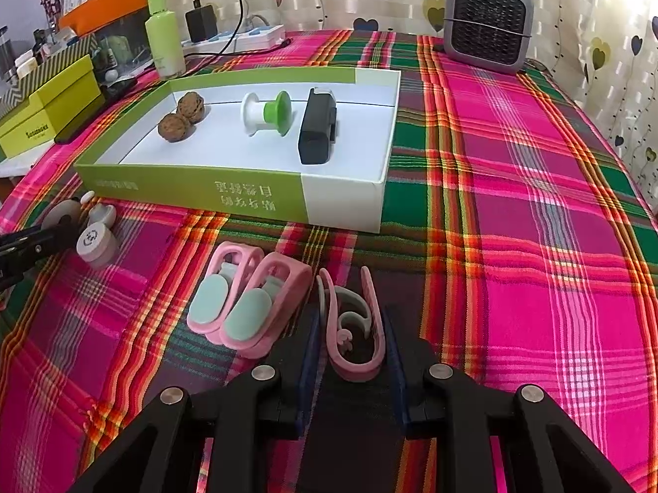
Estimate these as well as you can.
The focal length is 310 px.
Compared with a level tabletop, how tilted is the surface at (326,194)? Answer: 89 deg
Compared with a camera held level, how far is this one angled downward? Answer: 52 deg
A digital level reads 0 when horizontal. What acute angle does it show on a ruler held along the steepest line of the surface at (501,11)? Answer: 88 deg
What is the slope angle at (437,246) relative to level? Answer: 0 deg
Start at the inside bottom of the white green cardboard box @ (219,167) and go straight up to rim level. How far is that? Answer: 3.4 cm
